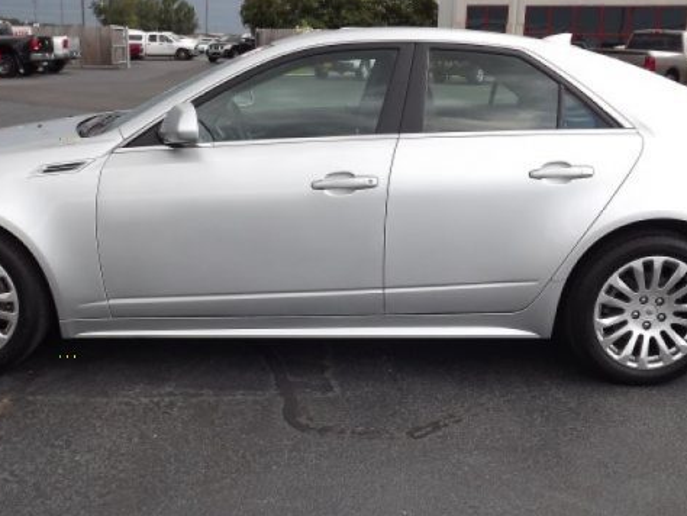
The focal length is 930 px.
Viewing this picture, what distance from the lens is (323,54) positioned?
14.3 ft

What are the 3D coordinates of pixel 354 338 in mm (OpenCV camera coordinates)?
(56, 412, 4752)

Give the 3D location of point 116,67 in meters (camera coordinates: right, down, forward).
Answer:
(-10.31, -8.65, 42.62)

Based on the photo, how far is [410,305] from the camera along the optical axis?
14.0 feet

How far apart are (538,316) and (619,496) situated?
44.1 inches

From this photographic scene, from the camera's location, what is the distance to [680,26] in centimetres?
3221

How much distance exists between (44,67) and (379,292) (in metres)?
32.2

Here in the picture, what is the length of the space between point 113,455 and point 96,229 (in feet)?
3.45

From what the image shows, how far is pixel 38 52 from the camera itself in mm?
32550

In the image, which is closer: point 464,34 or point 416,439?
point 416,439

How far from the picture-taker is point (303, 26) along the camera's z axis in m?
66.0

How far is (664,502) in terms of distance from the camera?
332cm

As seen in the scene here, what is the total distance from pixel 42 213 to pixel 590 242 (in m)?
2.46

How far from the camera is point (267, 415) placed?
4017 mm

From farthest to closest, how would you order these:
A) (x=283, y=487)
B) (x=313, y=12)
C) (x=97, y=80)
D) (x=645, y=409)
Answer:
(x=313, y=12) > (x=97, y=80) > (x=645, y=409) > (x=283, y=487)

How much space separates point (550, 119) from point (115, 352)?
8.01 feet

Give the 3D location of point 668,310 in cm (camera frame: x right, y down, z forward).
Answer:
(152, 25, 432)

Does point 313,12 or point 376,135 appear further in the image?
point 313,12

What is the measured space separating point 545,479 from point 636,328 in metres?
1.16

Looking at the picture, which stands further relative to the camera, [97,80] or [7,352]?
[97,80]

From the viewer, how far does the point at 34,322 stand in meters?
4.27

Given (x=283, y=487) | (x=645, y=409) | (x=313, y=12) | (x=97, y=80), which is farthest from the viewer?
(x=313, y=12)

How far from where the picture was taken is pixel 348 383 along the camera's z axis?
4.38 m
